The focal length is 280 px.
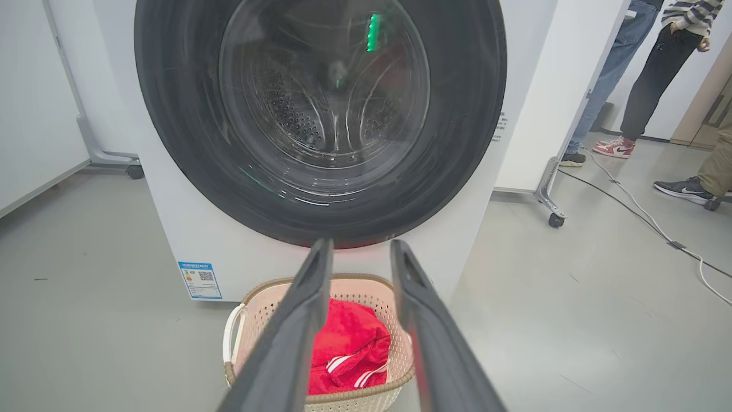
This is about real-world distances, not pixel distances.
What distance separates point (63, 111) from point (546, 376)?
4.655 feet

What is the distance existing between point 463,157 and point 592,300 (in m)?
0.518

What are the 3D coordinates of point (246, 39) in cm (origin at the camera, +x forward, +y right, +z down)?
(36.0, -15.9, -23.5)

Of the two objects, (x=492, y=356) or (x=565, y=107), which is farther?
(x=565, y=107)

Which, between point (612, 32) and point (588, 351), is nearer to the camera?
point (588, 351)

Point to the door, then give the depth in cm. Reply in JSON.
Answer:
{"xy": [457, 114], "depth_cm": 38.0}

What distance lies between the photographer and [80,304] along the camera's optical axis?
510 mm

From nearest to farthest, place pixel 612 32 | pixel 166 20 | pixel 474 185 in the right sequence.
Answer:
pixel 166 20 < pixel 474 185 < pixel 612 32

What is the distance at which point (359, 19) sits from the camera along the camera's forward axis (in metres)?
0.352

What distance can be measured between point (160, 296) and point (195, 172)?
1.109ft

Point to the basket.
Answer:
[268, 286]

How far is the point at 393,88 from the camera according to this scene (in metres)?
0.402

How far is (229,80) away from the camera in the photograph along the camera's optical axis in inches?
14.73

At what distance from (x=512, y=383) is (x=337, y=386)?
28.4 cm

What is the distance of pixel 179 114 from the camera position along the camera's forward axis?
355mm

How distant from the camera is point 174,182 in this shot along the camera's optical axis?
16.48 inches

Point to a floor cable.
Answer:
[675, 245]

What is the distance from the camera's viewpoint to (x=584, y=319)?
568 millimetres

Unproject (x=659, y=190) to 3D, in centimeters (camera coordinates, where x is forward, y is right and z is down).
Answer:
(124.0, 136.3, -12.4)

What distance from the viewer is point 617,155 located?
157.0 cm
